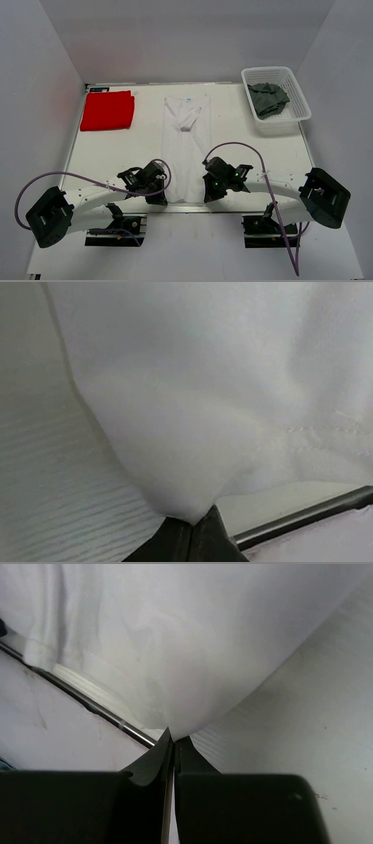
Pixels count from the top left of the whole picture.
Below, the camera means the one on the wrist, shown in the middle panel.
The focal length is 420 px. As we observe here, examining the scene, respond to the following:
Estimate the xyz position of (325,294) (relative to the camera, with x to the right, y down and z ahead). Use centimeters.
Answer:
(3.8, -3.5, 11.8)

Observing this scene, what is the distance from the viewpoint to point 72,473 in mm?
121

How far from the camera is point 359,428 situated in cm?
14.2

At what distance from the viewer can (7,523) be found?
0.122m

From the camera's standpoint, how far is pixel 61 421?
0.111 metres

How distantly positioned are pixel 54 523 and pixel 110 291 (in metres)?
0.072

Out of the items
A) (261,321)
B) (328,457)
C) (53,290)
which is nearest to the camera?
(53,290)

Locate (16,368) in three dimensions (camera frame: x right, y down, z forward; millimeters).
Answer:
(-38, -12, 99)

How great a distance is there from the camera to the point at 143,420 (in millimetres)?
120

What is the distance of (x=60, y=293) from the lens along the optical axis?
9.3 cm

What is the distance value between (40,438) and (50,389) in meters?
0.015

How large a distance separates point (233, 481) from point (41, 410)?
69 mm

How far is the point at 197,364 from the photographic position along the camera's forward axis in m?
0.116

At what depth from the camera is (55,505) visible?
0.411 feet

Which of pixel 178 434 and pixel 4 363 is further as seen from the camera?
pixel 178 434

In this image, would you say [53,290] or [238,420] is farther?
[238,420]

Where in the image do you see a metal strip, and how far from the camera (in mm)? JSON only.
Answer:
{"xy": [317, 512], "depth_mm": 183}

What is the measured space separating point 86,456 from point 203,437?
3.5cm
